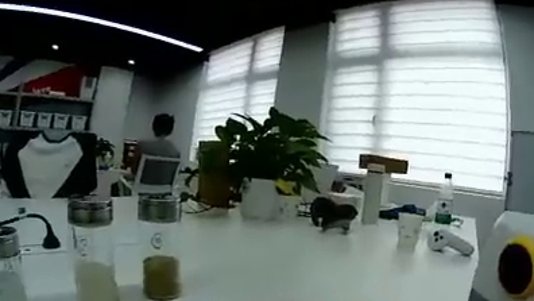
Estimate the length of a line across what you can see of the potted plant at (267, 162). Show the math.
True size ≈ 30.0 cm
Edges: (229, 174), (316, 148)
Size in the image = √((316 - 229)² + (174 - 148)²) = 91 px
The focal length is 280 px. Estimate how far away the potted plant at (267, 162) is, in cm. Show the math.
Distance = focal length × true size / size in the image = 280 × 30.0 / 91 = 92.3 cm
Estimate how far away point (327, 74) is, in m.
2.645
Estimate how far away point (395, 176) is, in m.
2.253
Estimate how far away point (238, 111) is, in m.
3.497
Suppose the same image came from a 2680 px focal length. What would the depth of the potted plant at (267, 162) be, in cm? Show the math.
Distance = focal length × true size / size in the image = 2680 × 30.0 / 91 = 883.5 cm
